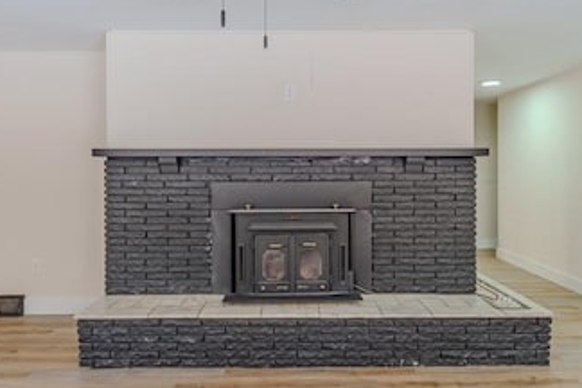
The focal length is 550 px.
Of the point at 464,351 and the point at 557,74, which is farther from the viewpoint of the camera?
the point at 557,74

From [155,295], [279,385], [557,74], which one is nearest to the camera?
[279,385]

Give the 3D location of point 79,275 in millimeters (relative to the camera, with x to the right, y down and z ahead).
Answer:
(-1782, 682, 4656)

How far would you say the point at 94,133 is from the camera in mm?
4580

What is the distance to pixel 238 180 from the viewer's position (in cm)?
393

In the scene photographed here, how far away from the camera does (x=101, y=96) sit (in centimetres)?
457

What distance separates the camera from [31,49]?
4439mm

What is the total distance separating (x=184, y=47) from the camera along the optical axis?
3.97m

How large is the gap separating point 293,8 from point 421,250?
1.91 metres

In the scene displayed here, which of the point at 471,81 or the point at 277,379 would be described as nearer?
the point at 277,379

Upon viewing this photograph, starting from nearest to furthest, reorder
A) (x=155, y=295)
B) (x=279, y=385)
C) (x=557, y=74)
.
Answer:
(x=279, y=385) → (x=155, y=295) → (x=557, y=74)

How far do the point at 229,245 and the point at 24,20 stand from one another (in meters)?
2.05

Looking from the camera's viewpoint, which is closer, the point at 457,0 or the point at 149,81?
the point at 457,0

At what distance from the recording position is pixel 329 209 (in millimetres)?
3882

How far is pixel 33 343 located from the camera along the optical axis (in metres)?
3.81

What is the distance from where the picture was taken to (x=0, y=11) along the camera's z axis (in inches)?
134

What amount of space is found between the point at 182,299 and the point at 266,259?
0.64 meters

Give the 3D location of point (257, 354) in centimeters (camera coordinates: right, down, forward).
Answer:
(-20, 97, 337)

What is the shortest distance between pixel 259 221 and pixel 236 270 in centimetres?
38

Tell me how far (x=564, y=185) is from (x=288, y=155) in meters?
3.34

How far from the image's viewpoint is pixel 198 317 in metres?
3.39

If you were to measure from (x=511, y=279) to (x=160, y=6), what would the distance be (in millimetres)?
4653

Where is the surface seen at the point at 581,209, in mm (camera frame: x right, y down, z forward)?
(2798, 140, 5300)
